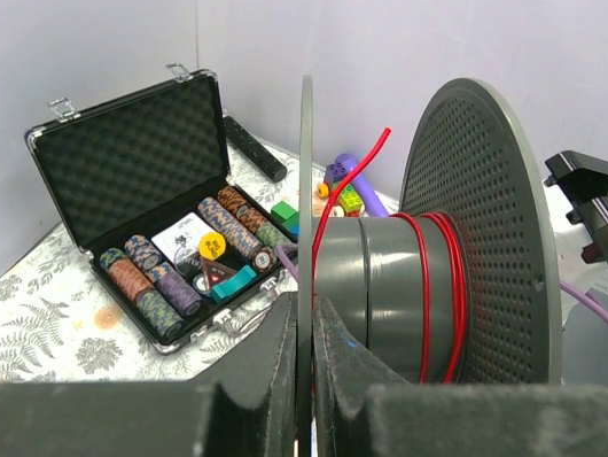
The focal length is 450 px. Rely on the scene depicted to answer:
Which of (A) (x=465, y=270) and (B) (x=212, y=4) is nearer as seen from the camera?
(A) (x=465, y=270)

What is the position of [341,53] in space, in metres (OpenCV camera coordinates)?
(0.069, -0.321, 0.841)

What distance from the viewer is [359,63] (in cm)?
83.8

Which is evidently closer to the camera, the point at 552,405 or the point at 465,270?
the point at 552,405

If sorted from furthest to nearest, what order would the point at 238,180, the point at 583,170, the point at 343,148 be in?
the point at 343,148
the point at 238,180
the point at 583,170

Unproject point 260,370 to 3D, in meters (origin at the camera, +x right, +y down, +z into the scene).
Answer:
(-0.008, 0.027, 0.083)

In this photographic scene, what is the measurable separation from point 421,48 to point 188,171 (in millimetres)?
453

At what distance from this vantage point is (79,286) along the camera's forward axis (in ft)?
2.33

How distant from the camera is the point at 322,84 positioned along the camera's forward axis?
35.40 inches

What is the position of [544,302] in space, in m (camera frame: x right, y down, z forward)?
(0.062, 0.019, 0.114)

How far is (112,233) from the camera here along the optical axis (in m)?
0.73

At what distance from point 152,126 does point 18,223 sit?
0.867 feet

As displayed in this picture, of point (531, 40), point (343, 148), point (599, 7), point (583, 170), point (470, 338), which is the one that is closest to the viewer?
point (470, 338)

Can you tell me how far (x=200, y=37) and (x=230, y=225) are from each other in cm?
43.3

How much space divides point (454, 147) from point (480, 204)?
36mm

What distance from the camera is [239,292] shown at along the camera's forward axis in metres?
0.71

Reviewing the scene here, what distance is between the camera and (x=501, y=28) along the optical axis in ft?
2.30

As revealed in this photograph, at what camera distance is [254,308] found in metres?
0.74

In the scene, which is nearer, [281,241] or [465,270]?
[465,270]

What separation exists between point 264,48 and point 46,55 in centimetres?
40.0

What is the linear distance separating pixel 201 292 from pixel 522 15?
2.125ft

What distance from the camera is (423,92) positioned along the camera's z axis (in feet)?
2.69

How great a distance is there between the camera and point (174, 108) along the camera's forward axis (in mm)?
720
